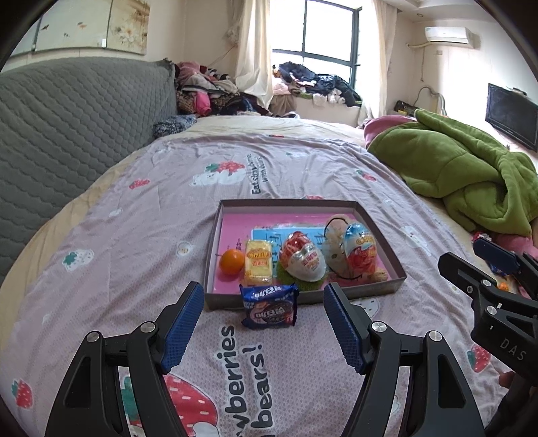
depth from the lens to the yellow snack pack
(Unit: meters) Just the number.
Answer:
0.290
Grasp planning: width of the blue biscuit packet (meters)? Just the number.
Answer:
0.059
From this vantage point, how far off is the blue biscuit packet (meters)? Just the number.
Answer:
0.215
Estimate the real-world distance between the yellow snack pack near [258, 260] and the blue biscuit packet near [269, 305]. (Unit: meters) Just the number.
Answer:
0.086
